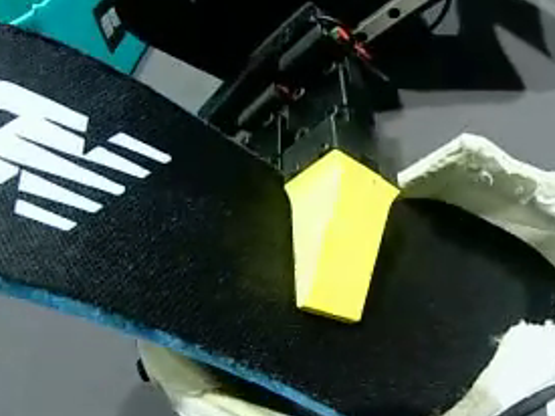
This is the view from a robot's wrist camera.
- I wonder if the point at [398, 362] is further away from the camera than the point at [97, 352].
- Nope.
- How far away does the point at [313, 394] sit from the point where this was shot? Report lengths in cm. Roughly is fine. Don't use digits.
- Nine centimetres.
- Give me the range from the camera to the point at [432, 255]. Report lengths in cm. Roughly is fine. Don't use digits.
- Thirteen centimetres.
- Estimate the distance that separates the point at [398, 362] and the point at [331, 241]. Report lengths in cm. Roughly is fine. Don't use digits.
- Four centimetres.
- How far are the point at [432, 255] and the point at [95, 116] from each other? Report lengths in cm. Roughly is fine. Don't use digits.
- Eleven centimetres.
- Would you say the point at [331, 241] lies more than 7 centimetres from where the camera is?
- Yep.
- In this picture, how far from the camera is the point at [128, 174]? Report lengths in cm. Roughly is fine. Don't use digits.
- Nine centimetres.
